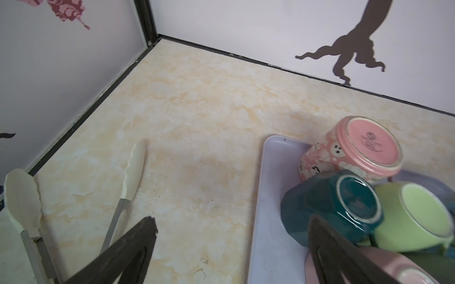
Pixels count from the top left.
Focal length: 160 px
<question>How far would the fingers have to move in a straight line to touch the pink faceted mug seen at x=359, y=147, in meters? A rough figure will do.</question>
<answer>Close to 0.20 m.</answer>
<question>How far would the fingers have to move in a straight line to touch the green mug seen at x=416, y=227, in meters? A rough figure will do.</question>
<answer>Close to 0.23 m.</answer>
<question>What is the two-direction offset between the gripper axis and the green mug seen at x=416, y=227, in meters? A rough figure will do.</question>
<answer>Move 0.21 m to the right and 0.08 m down.</answer>
